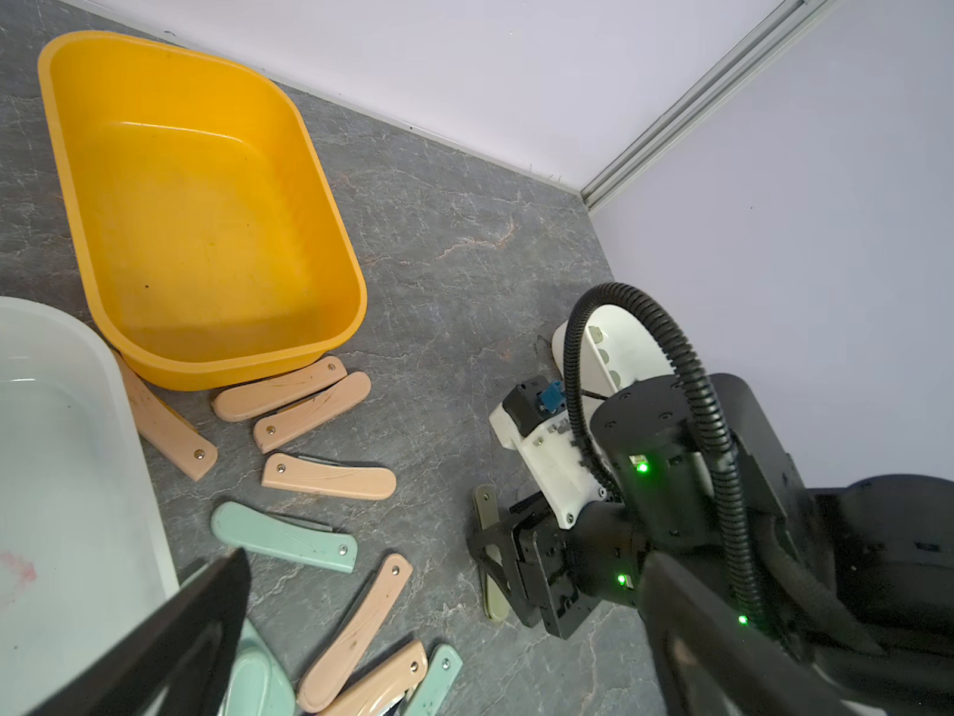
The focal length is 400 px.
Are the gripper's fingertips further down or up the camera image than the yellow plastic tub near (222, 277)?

Down.

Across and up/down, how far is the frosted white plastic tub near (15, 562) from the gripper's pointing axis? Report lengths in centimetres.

21.2 centimeters to the left; 9.3 centimeters down.

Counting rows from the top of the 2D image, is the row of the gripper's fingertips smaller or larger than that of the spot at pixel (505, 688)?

Smaller.

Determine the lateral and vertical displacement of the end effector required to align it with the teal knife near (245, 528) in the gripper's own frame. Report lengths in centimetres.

11.8 centimeters to the left; 12.1 centimeters down.

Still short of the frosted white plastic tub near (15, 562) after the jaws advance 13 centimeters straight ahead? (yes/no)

No.

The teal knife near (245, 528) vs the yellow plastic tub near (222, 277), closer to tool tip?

The teal knife.

